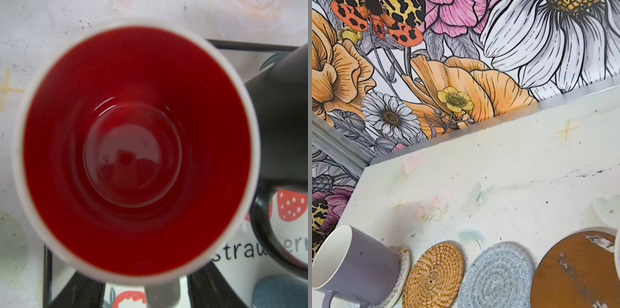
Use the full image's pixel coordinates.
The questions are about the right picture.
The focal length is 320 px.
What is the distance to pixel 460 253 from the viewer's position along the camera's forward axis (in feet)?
1.367

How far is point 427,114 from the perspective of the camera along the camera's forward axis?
664 millimetres

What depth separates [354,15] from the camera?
0.539 m

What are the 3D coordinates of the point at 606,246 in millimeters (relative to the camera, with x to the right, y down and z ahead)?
(134, 83, 284)

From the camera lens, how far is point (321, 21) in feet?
1.873

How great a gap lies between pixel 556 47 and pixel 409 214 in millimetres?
340

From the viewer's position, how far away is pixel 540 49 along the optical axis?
47.1 cm

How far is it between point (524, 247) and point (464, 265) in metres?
0.088

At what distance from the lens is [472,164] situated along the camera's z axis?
1.734 feet

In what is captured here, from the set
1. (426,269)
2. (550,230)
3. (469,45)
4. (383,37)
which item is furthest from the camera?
(383,37)

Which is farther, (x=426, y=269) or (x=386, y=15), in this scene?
(x=386, y=15)

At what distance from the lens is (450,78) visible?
1.866ft

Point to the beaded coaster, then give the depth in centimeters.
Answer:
(396,291), 45.2 centimeters

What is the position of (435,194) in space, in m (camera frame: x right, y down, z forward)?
(-0.047, 0.067, 0.547)

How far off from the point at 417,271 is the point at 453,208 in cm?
9.9

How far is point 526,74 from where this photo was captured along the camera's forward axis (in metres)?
0.509

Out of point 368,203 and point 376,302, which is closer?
point 376,302

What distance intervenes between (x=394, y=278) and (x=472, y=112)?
0.303 metres
